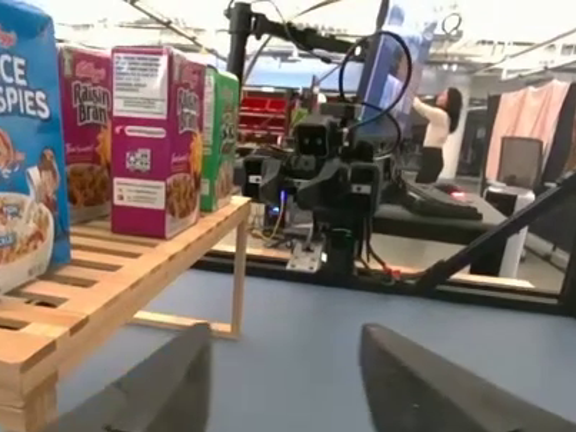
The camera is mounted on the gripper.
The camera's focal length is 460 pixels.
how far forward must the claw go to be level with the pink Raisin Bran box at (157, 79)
20.7 centimetres
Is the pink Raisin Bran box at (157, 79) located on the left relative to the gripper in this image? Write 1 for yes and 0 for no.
1
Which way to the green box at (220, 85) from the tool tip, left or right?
Left
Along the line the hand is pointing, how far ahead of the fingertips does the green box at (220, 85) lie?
32.9 centimetres
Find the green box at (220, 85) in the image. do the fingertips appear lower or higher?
Lower
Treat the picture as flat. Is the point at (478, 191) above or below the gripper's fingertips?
Above
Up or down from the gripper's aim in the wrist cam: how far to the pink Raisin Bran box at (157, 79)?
6.4 centimetres up
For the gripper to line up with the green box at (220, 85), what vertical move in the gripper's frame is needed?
6.3 centimetres up
